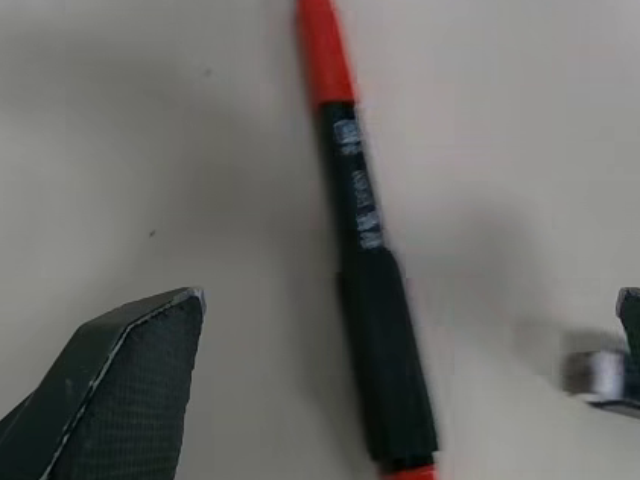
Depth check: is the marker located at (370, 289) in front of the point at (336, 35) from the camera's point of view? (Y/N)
Y
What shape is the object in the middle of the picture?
It is long, thin and roughly cylindrical.
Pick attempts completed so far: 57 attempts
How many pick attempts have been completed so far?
So far, 57 attempts have been completed.
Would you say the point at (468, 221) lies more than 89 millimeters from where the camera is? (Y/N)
Y
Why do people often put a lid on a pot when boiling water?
A lid keeps the heat in, so the water boils faster.
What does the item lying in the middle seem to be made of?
Plastic, by the look of it
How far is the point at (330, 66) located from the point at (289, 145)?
about 22 millimeters
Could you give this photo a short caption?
A black and red marker lies on a pale surface between the dark jaws of a gripper.
